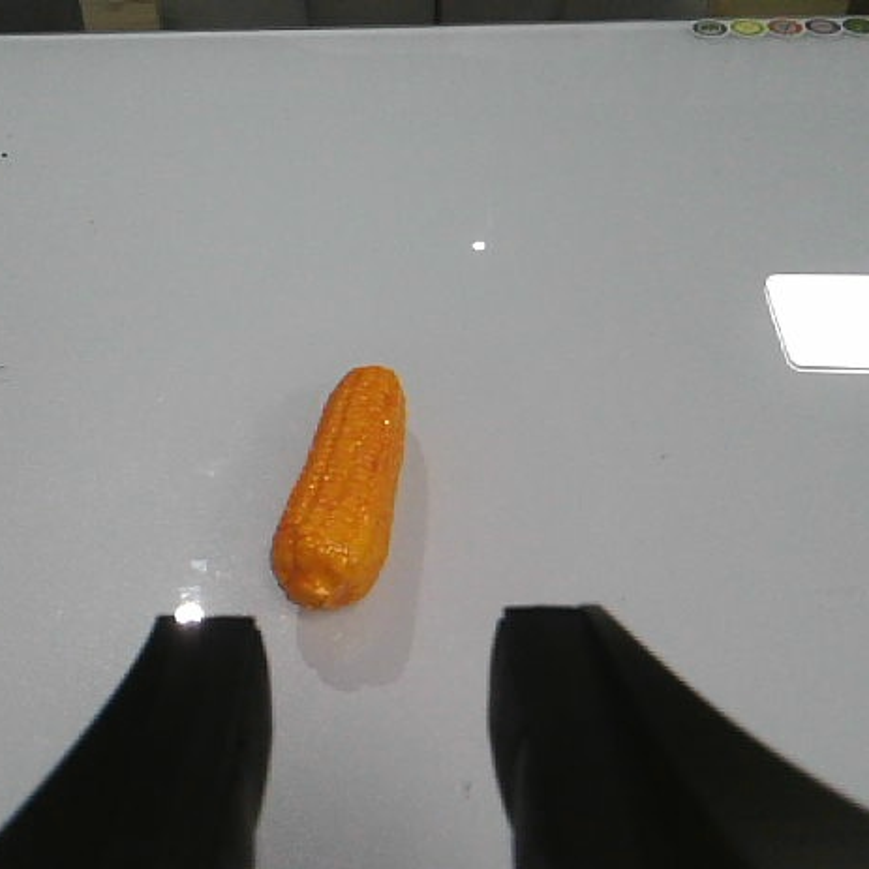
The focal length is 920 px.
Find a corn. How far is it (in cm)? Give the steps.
Pixel: (333, 533)
Edge pixels: (303, 470), (392, 505)
Apparent size = √((392 − 303)² + (505 − 470)²) = 96 px
Actual size ≈ 4.1 cm
Depth = focal length × actual size ÷ apparent size = 920 × 4.1 ÷ 96 = 39.3 cm
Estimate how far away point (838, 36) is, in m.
0.714
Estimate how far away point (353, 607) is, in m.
0.394
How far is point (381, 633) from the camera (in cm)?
38.5
